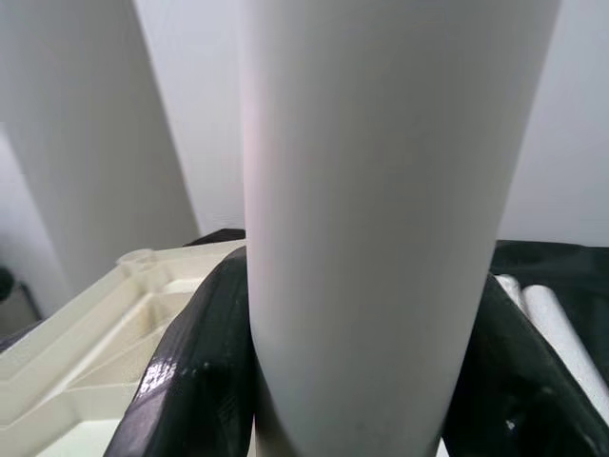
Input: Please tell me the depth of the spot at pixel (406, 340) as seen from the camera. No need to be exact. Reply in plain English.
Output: Estimated at 53 mm.
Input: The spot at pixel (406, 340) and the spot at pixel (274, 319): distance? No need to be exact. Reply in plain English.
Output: About 19 mm.
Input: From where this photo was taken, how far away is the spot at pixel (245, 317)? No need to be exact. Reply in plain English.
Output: The depth is 62 mm.
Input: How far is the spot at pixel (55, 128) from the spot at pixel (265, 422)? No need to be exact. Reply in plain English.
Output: I get 988 mm.
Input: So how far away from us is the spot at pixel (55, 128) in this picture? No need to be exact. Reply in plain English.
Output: Around 850 mm.
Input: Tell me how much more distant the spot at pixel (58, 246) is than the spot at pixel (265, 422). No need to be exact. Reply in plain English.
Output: 818 mm more distance.
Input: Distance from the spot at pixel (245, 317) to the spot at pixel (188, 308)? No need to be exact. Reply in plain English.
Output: Around 12 mm.
